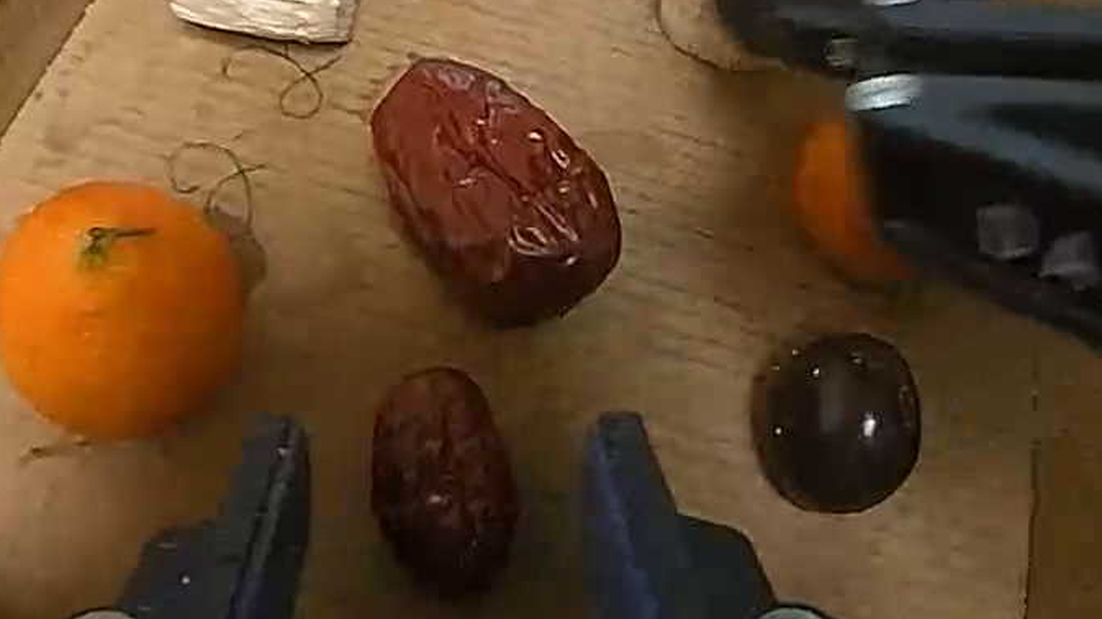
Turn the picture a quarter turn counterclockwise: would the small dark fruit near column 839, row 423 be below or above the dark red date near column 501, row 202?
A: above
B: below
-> A
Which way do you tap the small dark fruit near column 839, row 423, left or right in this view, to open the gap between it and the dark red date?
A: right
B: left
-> A
